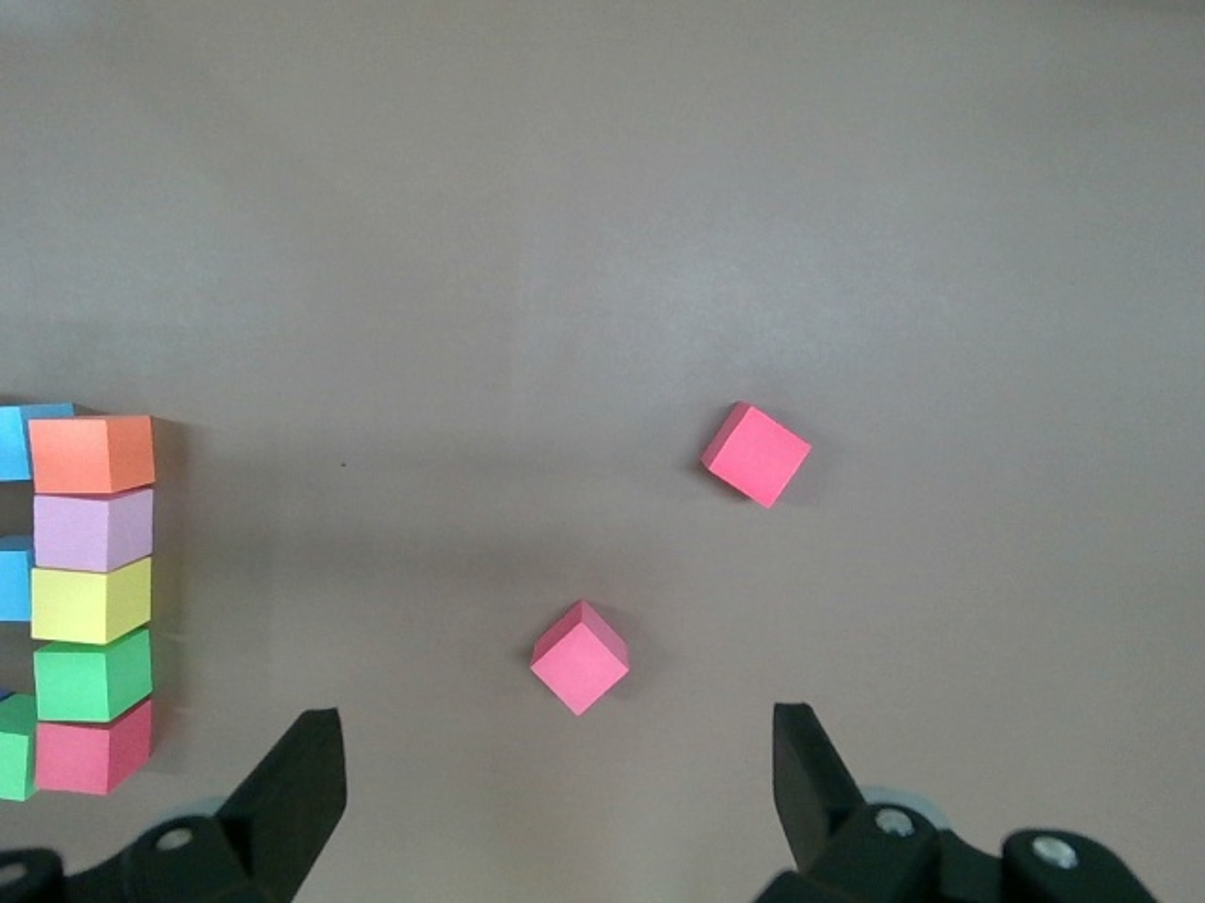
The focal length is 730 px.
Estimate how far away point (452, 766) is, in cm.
67.6
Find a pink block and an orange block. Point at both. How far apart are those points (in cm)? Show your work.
Pink block: pixel (578, 657), depth ~ 60.1 cm
Orange block: pixel (85, 456), depth ~ 58.0 cm
Gap in the image plane ~ 42.9 cm
Depth gap = 60.1 - 58.0 = 2.1 cm
Distance = sqrt(gap in the image plane**2 + depth gap**2) = sqrt(42.9**2 + 2.1**2) = 43.0 cm
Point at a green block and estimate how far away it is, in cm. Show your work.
Pixel: (85, 681)
Edge pixels: (88, 644), (100, 721)
Size in pixels = sqrt((100 - 88)**2 + (721 - 644)**2) = 78 px
Real size ~ 6.6 cm
Distance from the camera = focal length * real size / size in pixels = 730 * 6.6 / 78 = 61.8 cm
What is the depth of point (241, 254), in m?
0.623
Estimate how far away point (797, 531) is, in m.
0.649
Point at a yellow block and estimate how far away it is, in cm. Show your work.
Pixel: (81, 606)
Edge pixels: (88, 573), (95, 644)
Size in pixels = sqrt((95 - 88)**2 + (644 - 573)**2) = 71 px
Real size ~ 6.0 cm
Distance from the camera = focal length * real size / size in pixels = 730 * 6.0 / 71 = 61.7 cm
